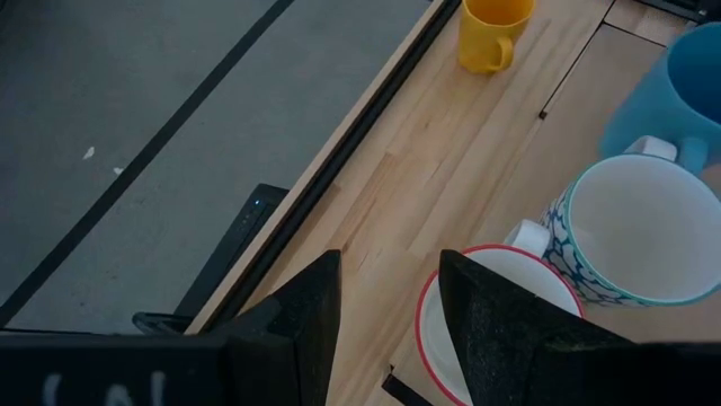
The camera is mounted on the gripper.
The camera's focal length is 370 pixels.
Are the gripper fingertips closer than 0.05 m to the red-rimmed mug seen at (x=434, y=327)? No
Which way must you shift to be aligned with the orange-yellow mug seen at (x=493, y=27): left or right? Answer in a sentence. Compared with the jaws, the orange-yellow mug seen at (x=493, y=27) is off to the right.
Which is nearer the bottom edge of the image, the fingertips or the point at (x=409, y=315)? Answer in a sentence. The point at (x=409, y=315) is closer to the bottom edge than the fingertips.
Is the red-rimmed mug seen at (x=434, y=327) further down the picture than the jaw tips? Yes.
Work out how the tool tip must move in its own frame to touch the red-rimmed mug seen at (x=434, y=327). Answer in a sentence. Go 0.026 m to the right, 0.066 m down and 0.057 m forward.
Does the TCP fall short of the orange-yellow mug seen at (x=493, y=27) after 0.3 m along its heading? Yes
